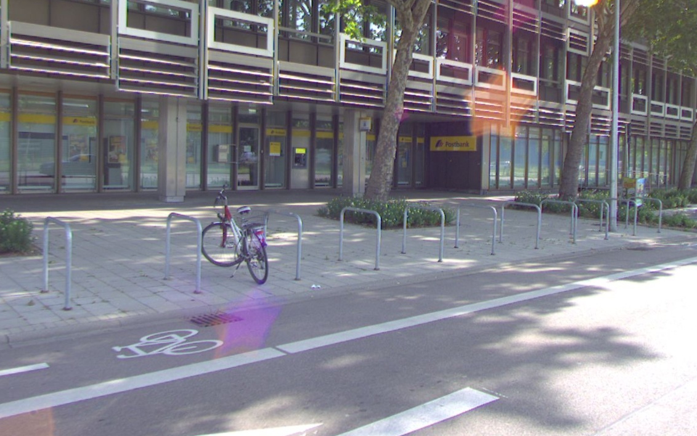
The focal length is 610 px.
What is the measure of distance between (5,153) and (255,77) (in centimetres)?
759

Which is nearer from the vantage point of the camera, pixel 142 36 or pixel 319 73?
pixel 142 36

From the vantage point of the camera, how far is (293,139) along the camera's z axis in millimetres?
24196

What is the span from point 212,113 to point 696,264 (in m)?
16.3

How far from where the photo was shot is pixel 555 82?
31.5 metres

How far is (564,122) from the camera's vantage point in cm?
2984

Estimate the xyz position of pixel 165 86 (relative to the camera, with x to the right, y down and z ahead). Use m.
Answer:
(-5.20, -3.59, 16.96)

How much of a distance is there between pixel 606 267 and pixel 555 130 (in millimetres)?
23338

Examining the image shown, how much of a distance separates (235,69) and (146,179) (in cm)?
570

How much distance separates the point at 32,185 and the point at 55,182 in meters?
3.83

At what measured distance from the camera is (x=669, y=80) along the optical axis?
3821cm

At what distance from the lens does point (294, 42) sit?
65.4 feet

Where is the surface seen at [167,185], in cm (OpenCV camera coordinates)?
(-533, -92, 1772)

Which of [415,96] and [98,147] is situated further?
[415,96]

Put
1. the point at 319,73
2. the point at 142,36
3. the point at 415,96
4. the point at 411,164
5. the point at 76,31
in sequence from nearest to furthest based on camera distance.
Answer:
1. the point at 76,31
2. the point at 142,36
3. the point at 319,73
4. the point at 415,96
5. the point at 411,164

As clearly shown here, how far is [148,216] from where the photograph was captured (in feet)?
45.9

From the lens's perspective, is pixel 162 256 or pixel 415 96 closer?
pixel 162 256

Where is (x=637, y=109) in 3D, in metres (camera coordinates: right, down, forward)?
(16.54, -6.02, 35.36)

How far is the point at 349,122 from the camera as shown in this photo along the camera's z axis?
22728mm

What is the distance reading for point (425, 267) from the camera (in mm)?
9582

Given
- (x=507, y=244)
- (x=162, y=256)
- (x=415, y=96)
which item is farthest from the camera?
(x=415, y=96)

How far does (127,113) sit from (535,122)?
64.2 ft

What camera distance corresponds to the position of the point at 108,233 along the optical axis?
11321 millimetres
